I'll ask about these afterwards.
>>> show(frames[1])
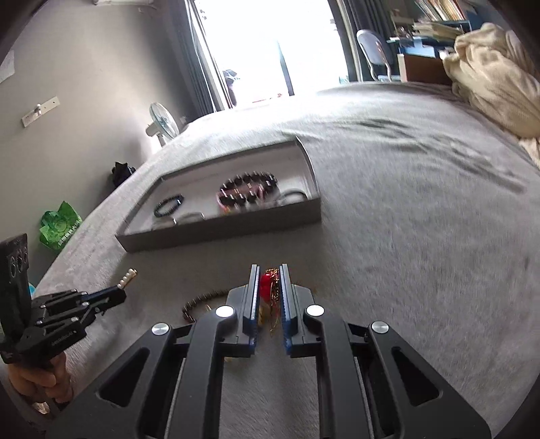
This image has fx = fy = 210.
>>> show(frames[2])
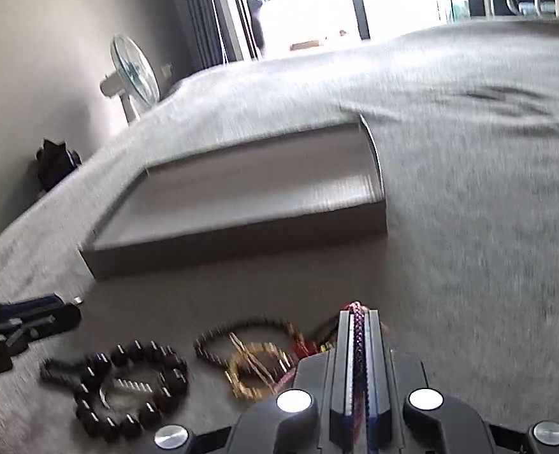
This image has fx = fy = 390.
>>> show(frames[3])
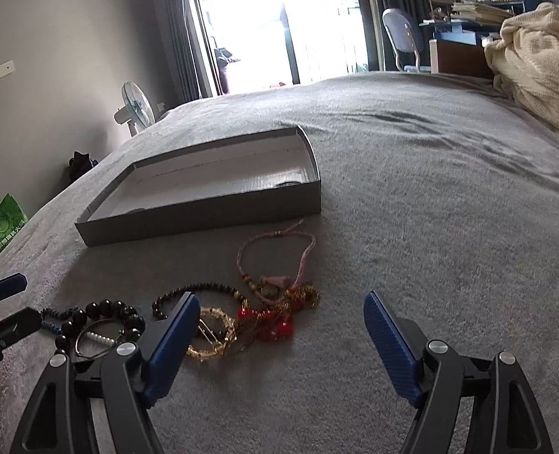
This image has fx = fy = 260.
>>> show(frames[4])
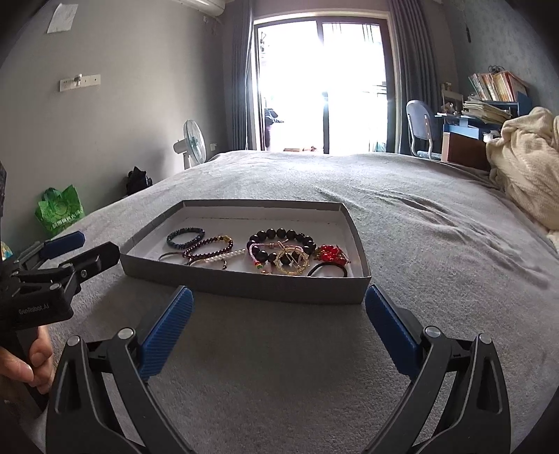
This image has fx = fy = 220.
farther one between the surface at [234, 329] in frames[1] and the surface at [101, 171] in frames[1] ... The surface at [101, 171] in frames[1].
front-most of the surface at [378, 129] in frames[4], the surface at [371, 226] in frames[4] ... The surface at [371, 226] in frames[4].
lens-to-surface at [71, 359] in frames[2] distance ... 28.1cm.
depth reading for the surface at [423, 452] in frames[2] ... 6.2cm.
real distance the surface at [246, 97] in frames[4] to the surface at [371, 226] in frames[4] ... 247.3cm.
